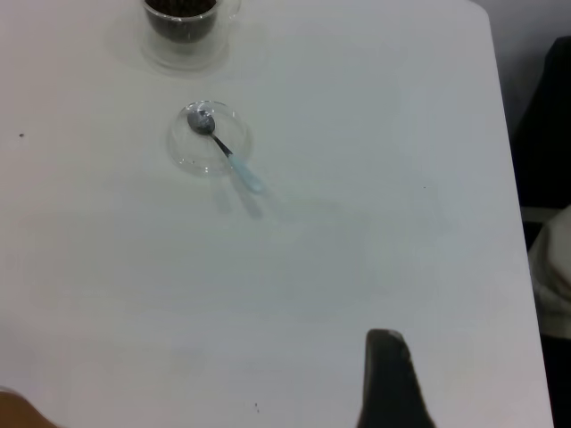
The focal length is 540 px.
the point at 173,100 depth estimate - 58.4 centimeters
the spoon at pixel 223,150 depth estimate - 55.8 centimeters
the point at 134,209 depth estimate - 51.3 centimeters
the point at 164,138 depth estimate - 55.8 centimeters
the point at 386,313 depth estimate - 49.2 centimeters
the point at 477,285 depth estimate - 51.6 centimeters
